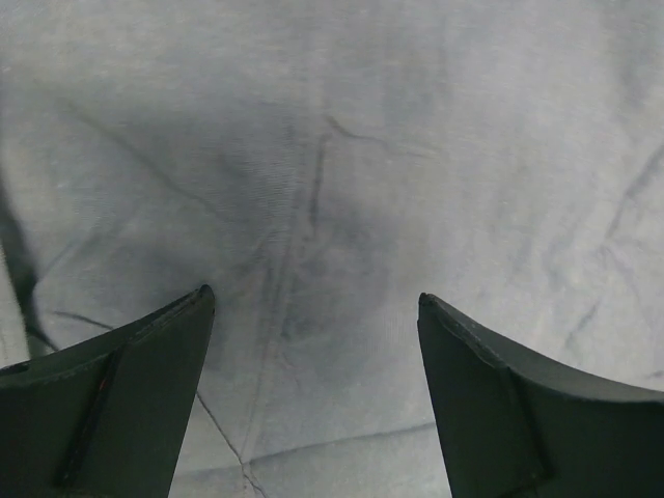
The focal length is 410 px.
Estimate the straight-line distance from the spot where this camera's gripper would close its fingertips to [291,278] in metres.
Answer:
0.035

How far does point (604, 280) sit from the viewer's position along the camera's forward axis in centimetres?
27.1

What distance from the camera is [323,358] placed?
0.205 metres

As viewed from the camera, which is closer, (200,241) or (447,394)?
(447,394)

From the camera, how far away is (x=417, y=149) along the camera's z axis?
18.1 cm

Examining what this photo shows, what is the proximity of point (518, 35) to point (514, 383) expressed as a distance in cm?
16.7

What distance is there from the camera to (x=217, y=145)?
0.149m

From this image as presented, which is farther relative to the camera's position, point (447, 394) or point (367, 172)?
point (367, 172)

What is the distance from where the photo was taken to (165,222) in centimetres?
15.3

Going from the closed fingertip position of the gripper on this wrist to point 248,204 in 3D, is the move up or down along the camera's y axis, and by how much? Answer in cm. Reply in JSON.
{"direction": "up", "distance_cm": 3.6}

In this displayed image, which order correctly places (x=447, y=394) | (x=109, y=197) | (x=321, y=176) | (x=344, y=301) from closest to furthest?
(x=447, y=394) < (x=109, y=197) < (x=321, y=176) < (x=344, y=301)

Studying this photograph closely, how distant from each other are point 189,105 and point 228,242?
54mm

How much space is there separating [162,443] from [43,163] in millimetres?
97

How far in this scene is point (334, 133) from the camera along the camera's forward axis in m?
0.164

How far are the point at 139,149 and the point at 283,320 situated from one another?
94 millimetres

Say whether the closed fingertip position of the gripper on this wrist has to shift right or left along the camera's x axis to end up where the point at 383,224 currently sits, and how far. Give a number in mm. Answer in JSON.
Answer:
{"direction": "right", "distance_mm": 30}

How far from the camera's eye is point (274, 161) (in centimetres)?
15.9

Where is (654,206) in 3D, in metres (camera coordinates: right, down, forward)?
(0.211, -0.029, 0.261)

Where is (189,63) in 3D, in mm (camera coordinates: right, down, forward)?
(-48, -63, 136)

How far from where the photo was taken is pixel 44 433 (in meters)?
0.063

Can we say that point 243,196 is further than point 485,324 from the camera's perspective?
No

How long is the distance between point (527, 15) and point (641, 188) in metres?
0.145

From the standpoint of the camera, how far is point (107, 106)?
0.433 ft

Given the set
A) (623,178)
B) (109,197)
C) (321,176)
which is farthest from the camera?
(623,178)

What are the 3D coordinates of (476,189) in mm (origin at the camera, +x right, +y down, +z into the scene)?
(73, -31, 201)

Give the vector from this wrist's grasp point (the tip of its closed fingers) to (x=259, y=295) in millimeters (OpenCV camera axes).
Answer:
(-25, 1, 30)
